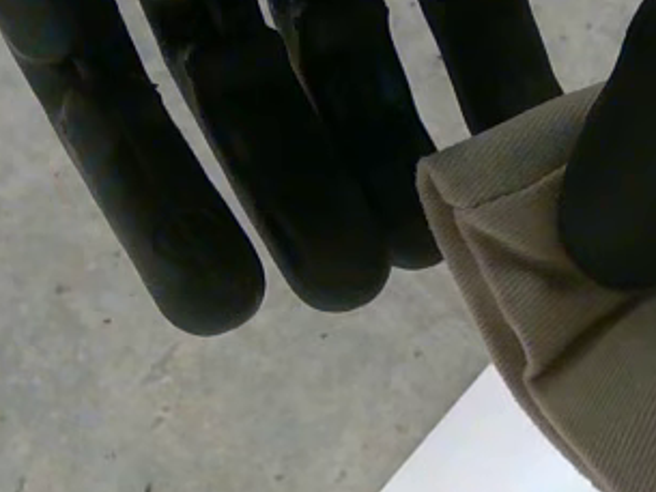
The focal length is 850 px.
Give an estimate of the distance between the surface at (59, 297) and the surface at (371, 336). Report lengths in inches. A rough figure will do. Don't use digits.

seven inches

Tell me the distance from the viewpoint to the surface at (452, 445). Report lengths in inches. A rough figure will do. Don't use digits.

seventeen inches

depth from camera for the surface at (186, 344)
Report lengths in inches. A rough figure will do. Don't use digits.

nineteen inches

Camera-to-surface at (18, 312) range, in inches? A rough figure will do. Don't use digits.

nineteen inches

How long would a straight line from the surface at (18, 312) to the surface at (186, 344) be, in inches? A rough figure will do. Don't use digits.

four inches

How far do you reckon the surface at (263, 379) is from the surface at (452, 445), in inches? A rough figure will do. Don't use digits.

five inches

